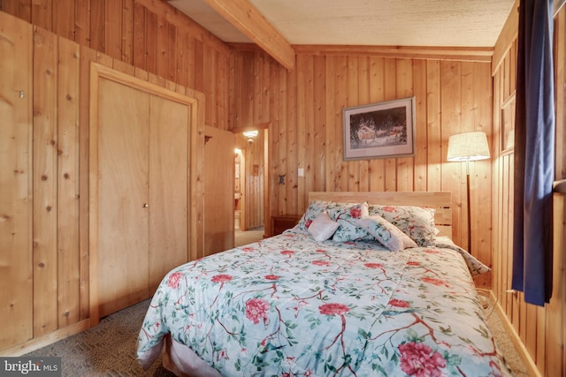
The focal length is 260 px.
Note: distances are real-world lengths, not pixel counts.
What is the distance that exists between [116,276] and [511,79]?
358cm

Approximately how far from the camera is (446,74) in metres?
2.70

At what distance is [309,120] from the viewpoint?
3.46m

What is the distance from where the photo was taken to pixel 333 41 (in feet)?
10.1

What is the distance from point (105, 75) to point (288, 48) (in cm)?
212

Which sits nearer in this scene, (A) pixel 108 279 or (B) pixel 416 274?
(B) pixel 416 274

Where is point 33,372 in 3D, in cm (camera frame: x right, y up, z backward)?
(-144, -106, -151)

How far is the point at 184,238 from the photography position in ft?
9.71

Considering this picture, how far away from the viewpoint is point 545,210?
1.26 metres

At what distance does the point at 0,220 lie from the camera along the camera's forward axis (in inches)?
63.7

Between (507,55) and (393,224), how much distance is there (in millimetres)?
1612

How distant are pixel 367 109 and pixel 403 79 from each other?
0.48 metres

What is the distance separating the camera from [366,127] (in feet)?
10.1

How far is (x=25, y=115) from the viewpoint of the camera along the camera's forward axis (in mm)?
1722

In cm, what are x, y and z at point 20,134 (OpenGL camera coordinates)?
(-170, 35, -170)

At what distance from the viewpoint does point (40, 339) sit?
5.81ft

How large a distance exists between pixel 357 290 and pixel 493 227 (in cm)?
212

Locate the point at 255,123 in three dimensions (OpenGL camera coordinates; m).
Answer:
(-0.41, 0.96, -3.87)

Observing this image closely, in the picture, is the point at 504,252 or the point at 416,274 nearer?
the point at 416,274

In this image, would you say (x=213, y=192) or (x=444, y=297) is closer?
(x=444, y=297)

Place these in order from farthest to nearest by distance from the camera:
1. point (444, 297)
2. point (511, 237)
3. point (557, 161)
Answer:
point (511, 237)
point (557, 161)
point (444, 297)

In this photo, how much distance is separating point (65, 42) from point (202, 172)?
162 centimetres

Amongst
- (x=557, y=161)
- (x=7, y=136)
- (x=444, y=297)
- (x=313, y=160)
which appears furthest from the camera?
(x=313, y=160)
